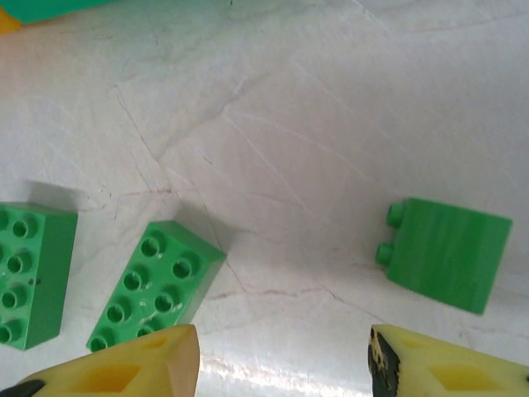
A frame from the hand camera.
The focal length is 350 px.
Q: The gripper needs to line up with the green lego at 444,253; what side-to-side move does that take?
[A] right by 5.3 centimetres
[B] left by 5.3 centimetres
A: [A]
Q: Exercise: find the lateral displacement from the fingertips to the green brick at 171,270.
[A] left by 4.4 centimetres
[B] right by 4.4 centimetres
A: [A]
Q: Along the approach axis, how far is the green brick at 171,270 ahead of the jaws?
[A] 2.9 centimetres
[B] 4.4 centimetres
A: [B]
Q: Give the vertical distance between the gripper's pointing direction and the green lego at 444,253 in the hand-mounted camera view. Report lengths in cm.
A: Up by 1.1 centimetres
